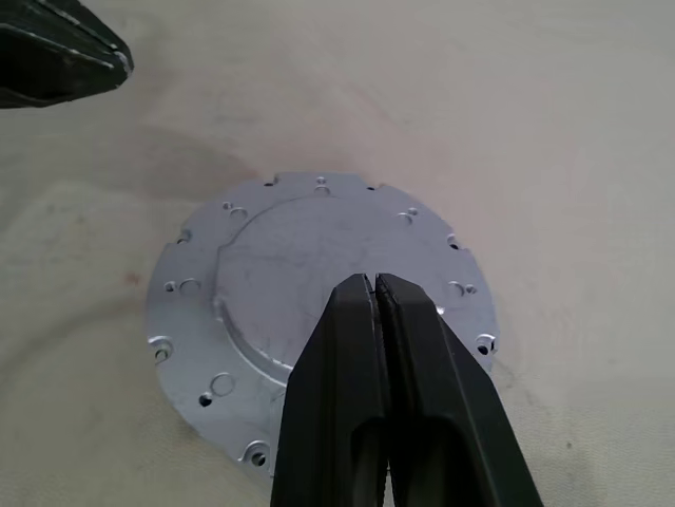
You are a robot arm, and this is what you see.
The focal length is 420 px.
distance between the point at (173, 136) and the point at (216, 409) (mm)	132
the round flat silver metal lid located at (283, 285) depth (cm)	11.1
